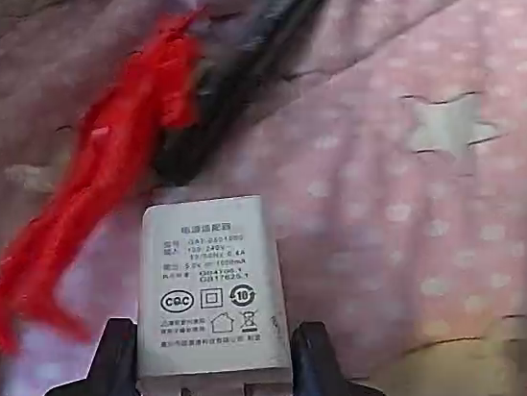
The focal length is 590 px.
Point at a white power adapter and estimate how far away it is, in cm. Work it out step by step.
Position in the image: (211, 289)
Endpoints: (138, 339), (286, 324)
Apparent size = sqrt((286 - 138)^2 + (339 - 324)^2) = 149 px
Actual size ≈ 2.9 cm
Depth = focal length * actual size / apparent size = 590 * 2.9 / 149 = 11.5 cm
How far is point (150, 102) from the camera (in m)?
0.16
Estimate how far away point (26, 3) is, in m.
0.24
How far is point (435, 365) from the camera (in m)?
0.12
